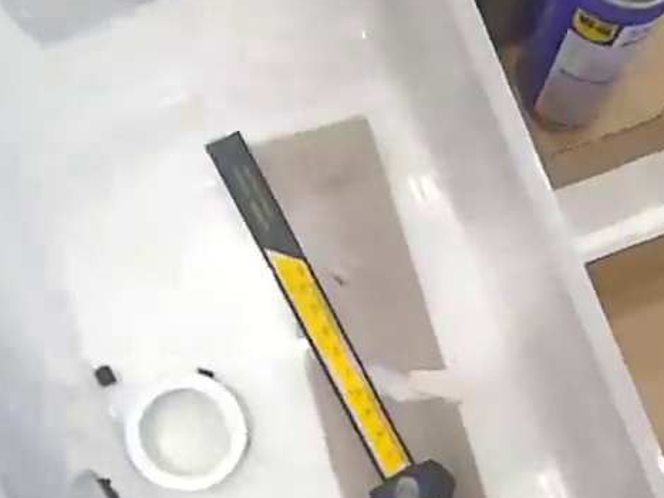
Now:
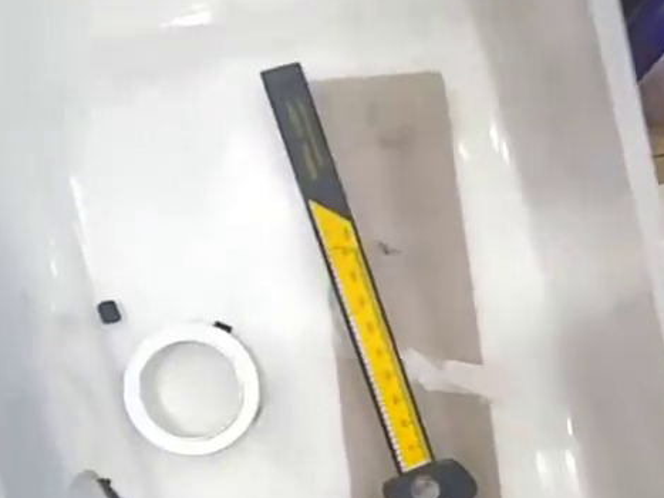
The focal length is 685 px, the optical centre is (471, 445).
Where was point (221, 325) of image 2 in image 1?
[203, 371]
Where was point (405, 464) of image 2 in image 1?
[387, 470]
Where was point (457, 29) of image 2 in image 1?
[374, 75]
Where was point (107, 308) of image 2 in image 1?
[103, 372]
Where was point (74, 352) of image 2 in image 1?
[78, 415]
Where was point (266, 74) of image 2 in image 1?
[211, 147]
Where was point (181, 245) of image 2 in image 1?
[159, 308]
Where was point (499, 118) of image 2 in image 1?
[424, 147]
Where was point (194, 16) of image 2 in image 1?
[141, 107]
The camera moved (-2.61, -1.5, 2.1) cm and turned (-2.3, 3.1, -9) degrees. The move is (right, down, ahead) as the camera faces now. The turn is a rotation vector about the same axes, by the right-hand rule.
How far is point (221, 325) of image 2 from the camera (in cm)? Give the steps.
Match in image 1: (203, 371)
Lens distortion: small
With the camera's turn undone = (203, 371) rotated by (2.3, -3.1, 9) degrees = (175, 296)
Parallax in x = 175 - 221 = -46 px
Pixels from centre = 175 - 471 = -296 px
Depth = (focal length × move right - pixels from centre × move ahead) / parallax = (685 × (-2.61) - (-296) × 2.1) / (-46) = (-1787.85 - (-621.6)) / (-46) = -1166.25 / (-46) = 25.4 cm
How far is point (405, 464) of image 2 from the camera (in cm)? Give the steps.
Match in image 1: (387, 470)
Lens distortion: small
With the camera's turn undone = (387, 470) rotated by (2.3, -3.1, 9) degrees = (349, 426)
Parallax in x = 349 - 405 = -56 px
Pixels from centre = 349 - 471 = -122 px
Depth = (focal length × move right - pixels from centre × move ahead) / parallax = (685 × (-2.61) - (-122) × 2.1) / (-56) = (-1787.85 - (-256.2)) / (-56) = -1531.65 / (-56) = 27.4 cm
